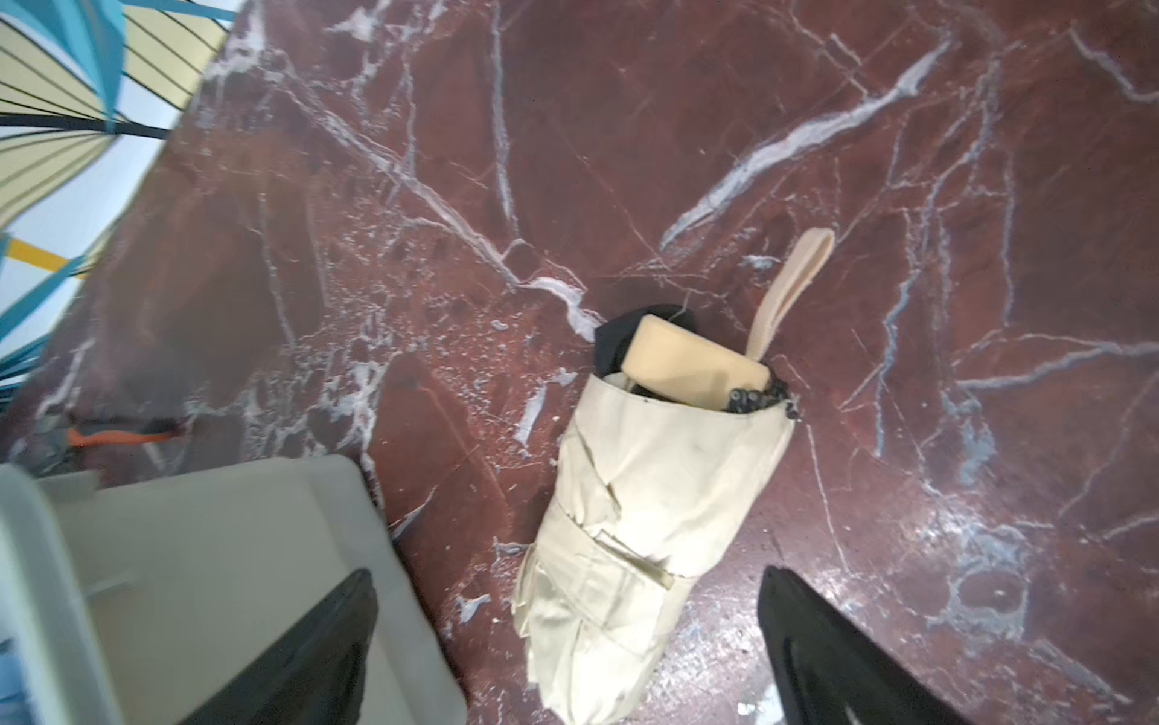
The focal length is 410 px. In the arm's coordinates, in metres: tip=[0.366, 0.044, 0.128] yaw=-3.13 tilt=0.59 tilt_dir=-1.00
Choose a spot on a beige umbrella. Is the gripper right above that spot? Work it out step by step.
Beige umbrella: at (640, 521)
Where the gripper would land: (626, 507)
Error right in the image: about 0.006 m
Error up in the image: about -0.004 m
Image right, in the arm's axes = (cos(yaw), sin(yaw)) = (cos(-3.13), sin(-3.13)) = (-1.000, -0.012)
Image up, in the arm's axes = (-sin(yaw), cos(yaw)) = (0.012, -1.000)
Move = error right * image right + error up * image up = 0.006 * (-1.000, -0.012) + (-0.004) * (0.012, -1.000) = (-0.006, 0.004) m
Goal = tip + move = (0.366, 0.044) + (-0.006, 0.004) = (0.360, 0.048) m
Distance to move = sqrt((-0.006)^2 + 0.004^2) = 0.007 m
Lined up (within 0.02 m)? 0.007 < 0.02, so yes
